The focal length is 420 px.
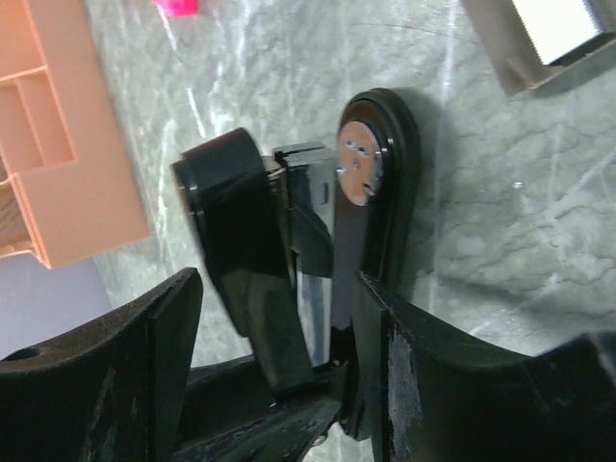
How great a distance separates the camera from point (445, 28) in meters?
0.121

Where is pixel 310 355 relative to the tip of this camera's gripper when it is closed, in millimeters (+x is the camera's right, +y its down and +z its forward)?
(12, 30, 13)

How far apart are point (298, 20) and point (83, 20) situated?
280 millimetres

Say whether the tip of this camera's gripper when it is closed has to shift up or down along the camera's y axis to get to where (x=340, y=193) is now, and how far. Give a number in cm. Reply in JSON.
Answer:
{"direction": "up", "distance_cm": 3.1}

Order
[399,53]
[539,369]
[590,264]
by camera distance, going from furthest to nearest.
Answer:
1. [399,53]
2. [590,264]
3. [539,369]

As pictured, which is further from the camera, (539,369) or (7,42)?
(7,42)

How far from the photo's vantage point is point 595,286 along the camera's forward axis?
4.41 inches

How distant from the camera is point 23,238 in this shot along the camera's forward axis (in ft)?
1.889

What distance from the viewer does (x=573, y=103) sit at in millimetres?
103

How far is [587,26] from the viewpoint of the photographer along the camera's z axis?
90 mm

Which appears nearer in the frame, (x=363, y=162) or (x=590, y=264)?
(x=590, y=264)

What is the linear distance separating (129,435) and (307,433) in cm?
10.8

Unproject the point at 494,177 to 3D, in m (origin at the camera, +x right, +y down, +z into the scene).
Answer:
(0.054, -0.016, 0.124)

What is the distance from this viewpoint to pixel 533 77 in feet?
0.331

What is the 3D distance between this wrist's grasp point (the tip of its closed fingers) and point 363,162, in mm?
51

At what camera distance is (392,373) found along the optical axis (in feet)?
0.289

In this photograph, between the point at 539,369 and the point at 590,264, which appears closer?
the point at 539,369

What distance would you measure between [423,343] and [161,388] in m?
0.064

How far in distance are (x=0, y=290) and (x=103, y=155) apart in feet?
1.282

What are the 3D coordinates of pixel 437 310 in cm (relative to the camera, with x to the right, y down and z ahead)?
(4.7, 2.9, 15.5)

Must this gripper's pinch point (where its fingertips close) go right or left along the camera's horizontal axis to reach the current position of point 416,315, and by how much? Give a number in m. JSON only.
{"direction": "right", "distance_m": 0.037}

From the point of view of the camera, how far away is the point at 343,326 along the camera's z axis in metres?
0.163

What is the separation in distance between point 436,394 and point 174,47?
0.248 meters

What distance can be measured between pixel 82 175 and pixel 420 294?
314mm

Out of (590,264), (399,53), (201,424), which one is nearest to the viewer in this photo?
(590,264)

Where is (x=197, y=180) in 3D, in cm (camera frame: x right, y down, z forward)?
(-3.0, -1.4, 11.3)

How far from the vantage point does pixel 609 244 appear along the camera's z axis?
10.7 centimetres
